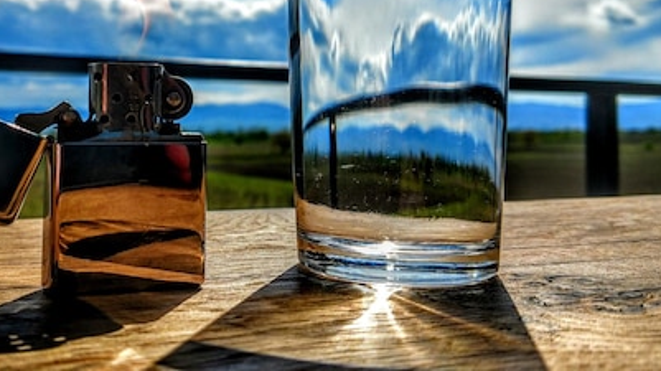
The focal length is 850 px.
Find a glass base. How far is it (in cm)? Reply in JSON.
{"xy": [398, 261], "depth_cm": 20.1}
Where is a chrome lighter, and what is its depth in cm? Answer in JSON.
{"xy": [89, 172], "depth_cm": 19.8}
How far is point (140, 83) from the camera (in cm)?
21.0
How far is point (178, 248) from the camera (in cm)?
20.4
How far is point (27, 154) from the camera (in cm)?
19.5
